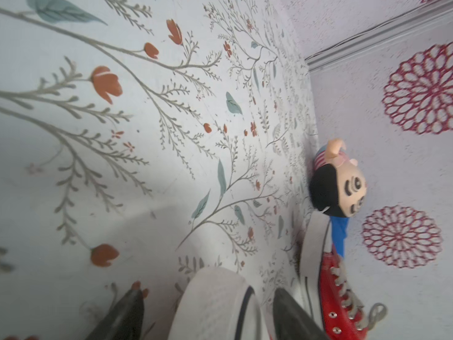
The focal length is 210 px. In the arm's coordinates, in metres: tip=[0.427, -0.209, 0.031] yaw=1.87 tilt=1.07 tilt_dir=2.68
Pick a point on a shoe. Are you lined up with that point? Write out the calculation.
Shoe: at (329, 312)
Spot straight below the gripper: (171, 288)
Error right in the image ≈ 0.012 m
Error up in the image ≈ 0.001 m
Image right, in the arm's axes = (cos(yaw), sin(yaw)) = (cos(1.87), sin(1.87)) = (-0.295, 0.956)
Image up, in the arm's axes = (-sin(yaw), cos(yaw)) = (-0.956, -0.295)
Move = error right × image right + error up × image up = 0.012 × (-0.295, 0.956) + 0.001 × (-0.956, -0.295) = (-0.004, 0.011) m
Goal = tip + move = (0.427, -0.209) + (-0.004, 0.011) = (0.423, -0.198) m
Distance to move = √((-0.004)² + 0.011²) = 0.012 m
Lined up (within 0.02 m)? 0.012 < 0.02, so yes
